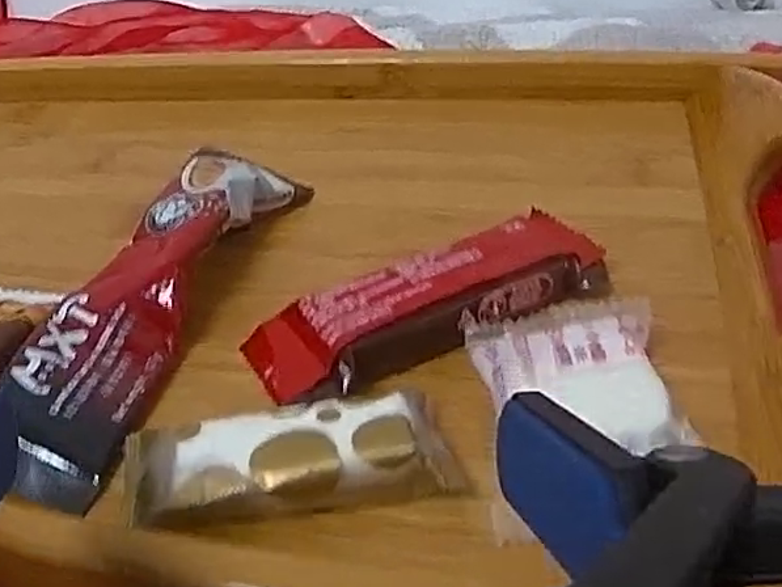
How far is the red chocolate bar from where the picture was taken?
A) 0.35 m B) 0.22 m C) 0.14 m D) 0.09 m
B

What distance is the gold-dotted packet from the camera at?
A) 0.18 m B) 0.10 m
A

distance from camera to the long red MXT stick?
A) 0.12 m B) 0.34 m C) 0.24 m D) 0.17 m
C

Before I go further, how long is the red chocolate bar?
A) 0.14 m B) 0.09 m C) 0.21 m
B

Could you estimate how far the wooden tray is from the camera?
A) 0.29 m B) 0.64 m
A

